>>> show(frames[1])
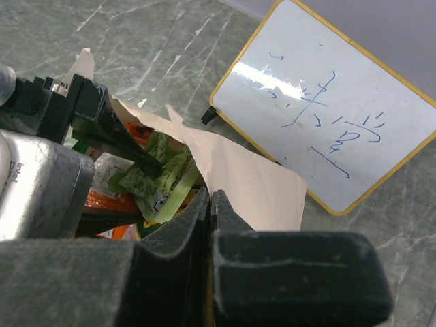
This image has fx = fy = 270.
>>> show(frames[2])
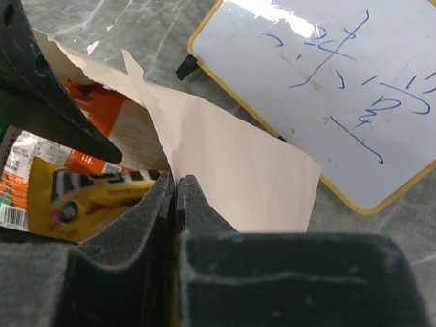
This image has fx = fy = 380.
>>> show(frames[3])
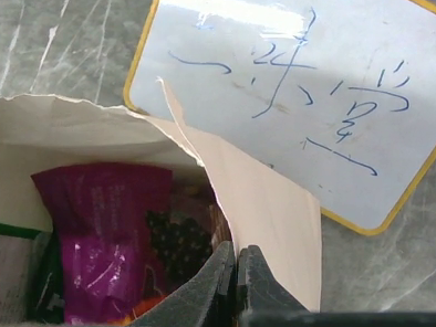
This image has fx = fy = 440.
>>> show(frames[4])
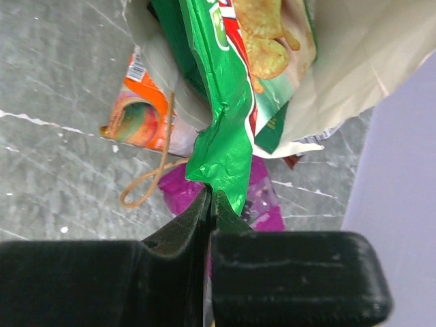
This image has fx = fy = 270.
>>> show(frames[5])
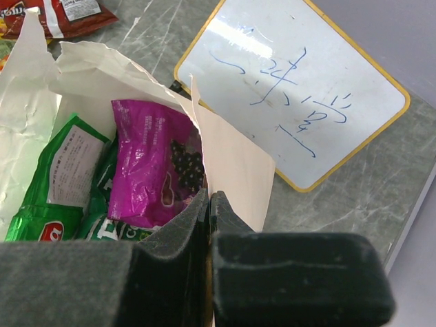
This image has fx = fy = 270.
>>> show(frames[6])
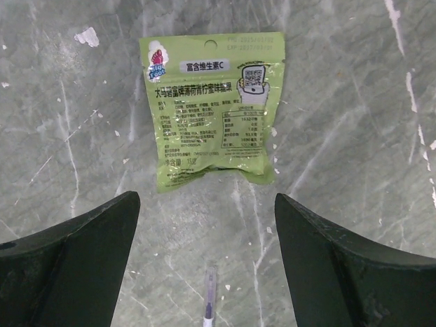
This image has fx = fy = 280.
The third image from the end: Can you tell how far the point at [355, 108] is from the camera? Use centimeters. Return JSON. {"result_cm": 21.0}
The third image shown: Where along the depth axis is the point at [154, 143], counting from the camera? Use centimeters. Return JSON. {"result_cm": 29.7}
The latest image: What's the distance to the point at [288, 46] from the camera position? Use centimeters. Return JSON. {"result_cm": 17.9}
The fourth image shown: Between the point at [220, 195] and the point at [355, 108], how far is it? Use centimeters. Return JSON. {"result_cm": 14.5}
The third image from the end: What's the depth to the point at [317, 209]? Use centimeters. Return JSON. {"result_cm": 50.0}
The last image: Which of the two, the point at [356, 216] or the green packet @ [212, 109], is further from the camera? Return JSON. {"result": "point at [356, 216]"}
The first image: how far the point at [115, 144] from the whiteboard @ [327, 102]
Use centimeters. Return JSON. {"result_cm": 32.5}
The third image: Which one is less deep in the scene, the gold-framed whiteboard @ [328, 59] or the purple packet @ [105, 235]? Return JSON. {"result": "purple packet"}
